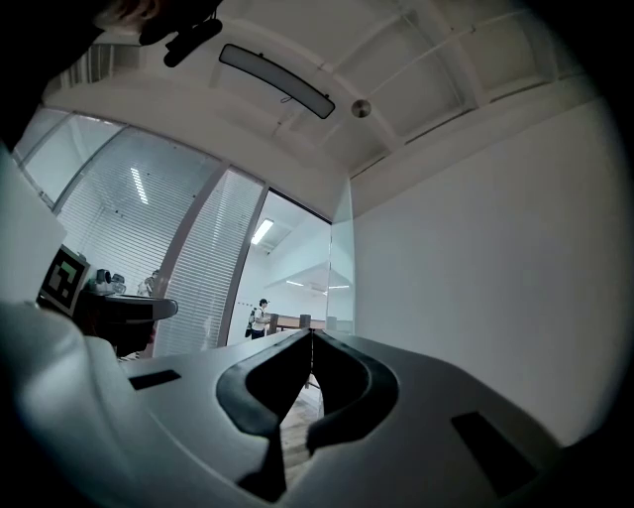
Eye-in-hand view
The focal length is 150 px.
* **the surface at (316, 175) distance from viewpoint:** 1.9 meters
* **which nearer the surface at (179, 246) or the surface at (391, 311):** the surface at (179, 246)
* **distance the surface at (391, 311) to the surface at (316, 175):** 1.9 meters
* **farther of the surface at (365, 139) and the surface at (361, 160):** the surface at (361, 160)
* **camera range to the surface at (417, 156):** 1.6 meters
